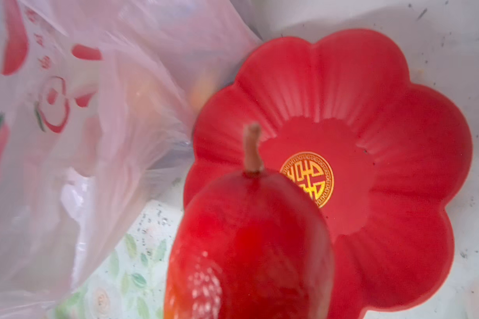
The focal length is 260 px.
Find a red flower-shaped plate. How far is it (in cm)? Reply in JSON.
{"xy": [364, 136], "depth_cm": 24.9}
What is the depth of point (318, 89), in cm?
26.4
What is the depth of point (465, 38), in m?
0.221
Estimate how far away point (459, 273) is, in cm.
21.0
